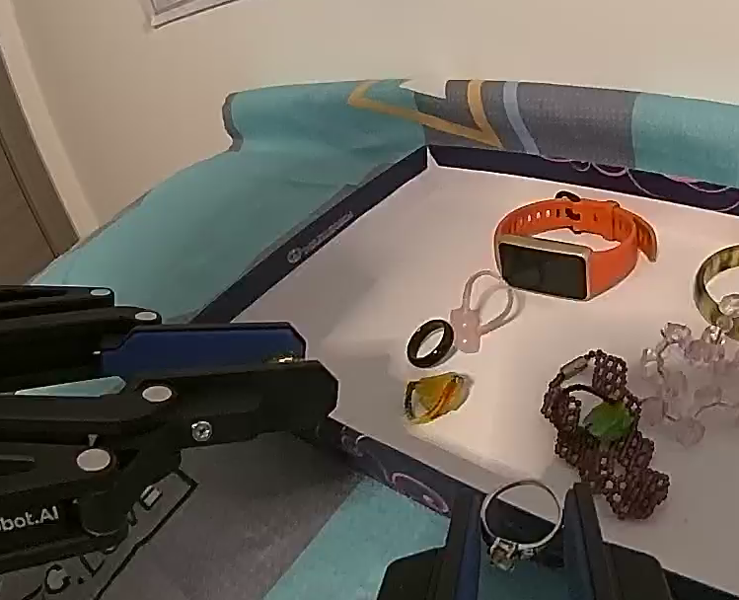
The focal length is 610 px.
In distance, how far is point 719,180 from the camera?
291 millimetres

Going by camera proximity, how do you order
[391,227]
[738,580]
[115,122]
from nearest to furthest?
[738,580]
[391,227]
[115,122]

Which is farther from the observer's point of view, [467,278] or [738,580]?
[467,278]

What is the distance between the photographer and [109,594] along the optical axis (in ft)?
0.666

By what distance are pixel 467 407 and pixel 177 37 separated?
64.4 centimetres

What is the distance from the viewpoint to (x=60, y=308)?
0.177 metres

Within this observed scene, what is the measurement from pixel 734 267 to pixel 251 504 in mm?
228

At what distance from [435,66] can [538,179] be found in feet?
0.547

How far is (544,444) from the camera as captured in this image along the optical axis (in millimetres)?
196

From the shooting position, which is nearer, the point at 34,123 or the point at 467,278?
the point at 467,278

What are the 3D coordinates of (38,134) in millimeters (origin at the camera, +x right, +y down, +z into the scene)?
(-804, -396, 1250)

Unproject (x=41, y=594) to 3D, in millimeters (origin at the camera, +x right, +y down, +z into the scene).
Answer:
(-148, 116, 209)

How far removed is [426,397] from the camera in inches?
8.70

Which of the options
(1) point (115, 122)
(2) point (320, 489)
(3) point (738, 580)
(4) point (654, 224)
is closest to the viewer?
(3) point (738, 580)

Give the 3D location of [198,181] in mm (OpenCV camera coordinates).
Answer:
(-159, -108, 532)

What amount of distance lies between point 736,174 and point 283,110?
39.9cm

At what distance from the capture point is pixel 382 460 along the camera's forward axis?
0.188 metres

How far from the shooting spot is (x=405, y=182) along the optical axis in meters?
0.353

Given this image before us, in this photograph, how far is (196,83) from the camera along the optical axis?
0.694 meters

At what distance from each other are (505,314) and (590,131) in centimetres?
15.8

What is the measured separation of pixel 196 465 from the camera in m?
0.244

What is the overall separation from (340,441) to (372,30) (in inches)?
14.27

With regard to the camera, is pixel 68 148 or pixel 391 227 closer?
pixel 391 227
